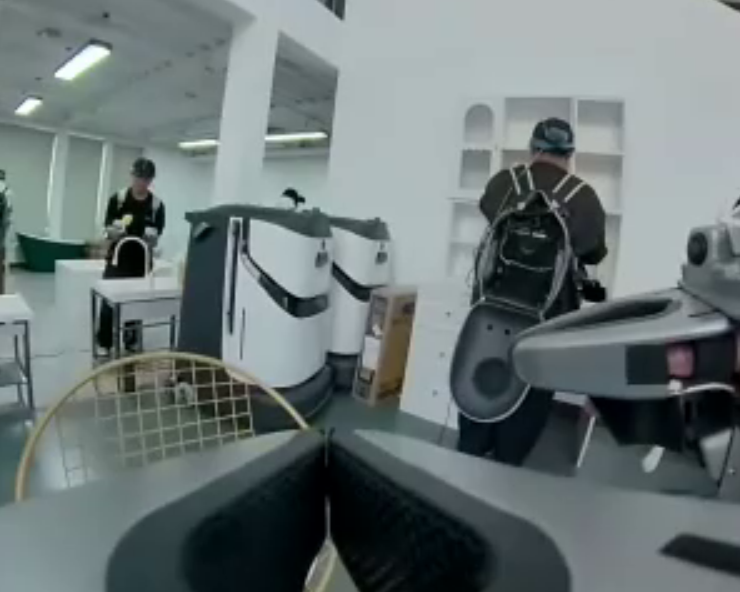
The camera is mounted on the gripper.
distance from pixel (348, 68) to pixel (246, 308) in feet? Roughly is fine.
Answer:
Roughly 7ft.
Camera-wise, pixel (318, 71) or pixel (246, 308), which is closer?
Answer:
Pixel (246, 308).
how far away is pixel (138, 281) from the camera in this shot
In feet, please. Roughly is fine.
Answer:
Roughly 7ft.
